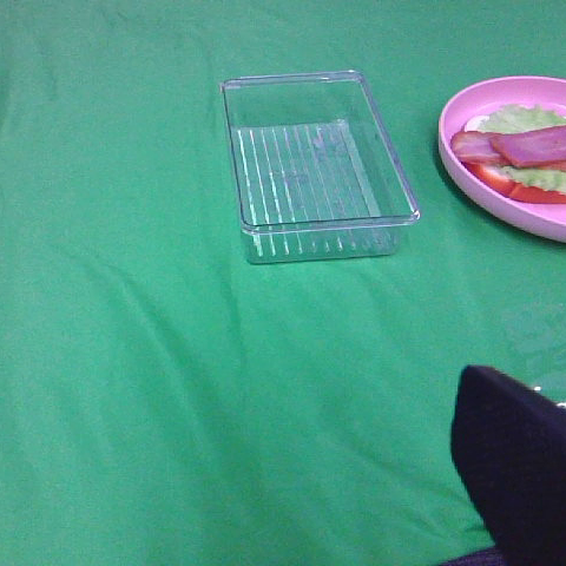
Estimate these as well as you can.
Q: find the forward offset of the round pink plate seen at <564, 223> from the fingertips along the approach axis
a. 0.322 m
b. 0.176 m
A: a. 0.322 m
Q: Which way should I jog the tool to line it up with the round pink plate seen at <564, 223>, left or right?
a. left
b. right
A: b. right
